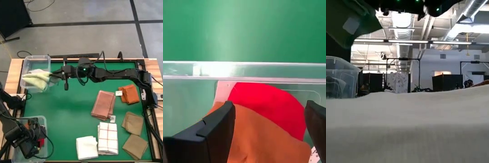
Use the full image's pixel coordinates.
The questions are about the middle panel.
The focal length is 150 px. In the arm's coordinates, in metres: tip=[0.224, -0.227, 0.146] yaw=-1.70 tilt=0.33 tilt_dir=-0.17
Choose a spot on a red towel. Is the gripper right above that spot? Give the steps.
Red towel: pixel (267, 104)
Going straight down, the gripper lands at: (262, 94)
Gap right in the picture ≈ 0.008 m
Gap up in the picture ≈ -0.014 m
Picture right, in the arm's axes = (cos(yaw), sin(yaw)) = (cos(-1.70), sin(-1.70)) = (-0.129, -0.992)
Picture up, in the arm's axes = (-sin(yaw), cos(yaw)) = (0.992, -0.129)
Move = gap right × picture right + gap up × picture up = 0.008 × (-0.129, -0.992) + (-0.014) × (0.992, -0.129) = (-0.015, -0.006) m
Goal = tip + move = (0.224, -0.227) + (-0.015, -0.006) = (0.209, -0.233) m
Length of the move = √((-0.015)² + (-0.006)²) = 0.016 m
Lined up (within 0.02 m)? 0.016 < 0.02, so yes
